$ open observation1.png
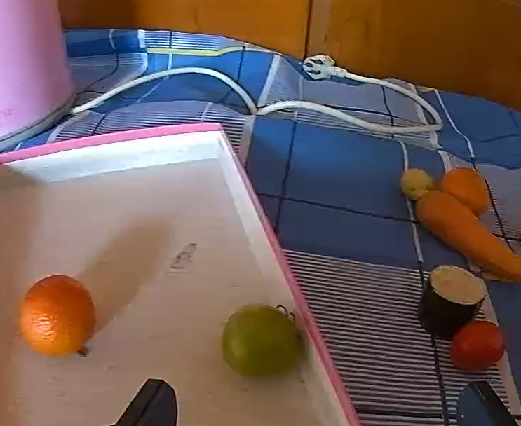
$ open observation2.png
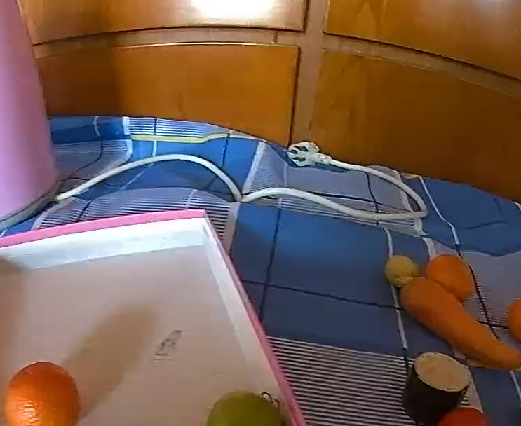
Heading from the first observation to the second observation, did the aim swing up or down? up
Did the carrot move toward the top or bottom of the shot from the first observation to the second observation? bottom
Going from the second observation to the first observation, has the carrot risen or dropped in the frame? risen
